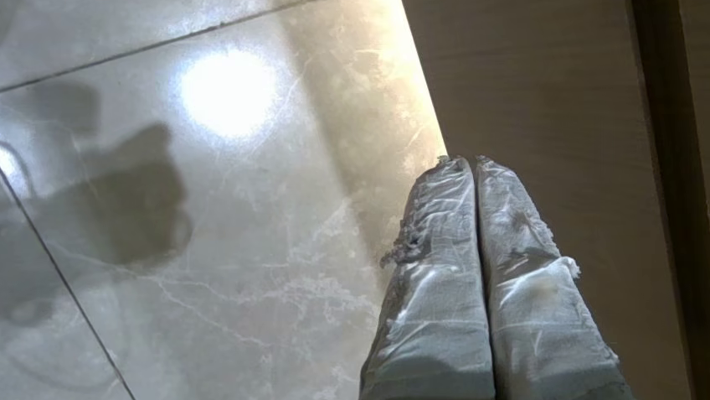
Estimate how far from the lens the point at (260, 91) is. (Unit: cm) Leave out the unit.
68.4

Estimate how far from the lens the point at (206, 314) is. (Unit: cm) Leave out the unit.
70.9

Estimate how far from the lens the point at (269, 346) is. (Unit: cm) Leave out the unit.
74.0

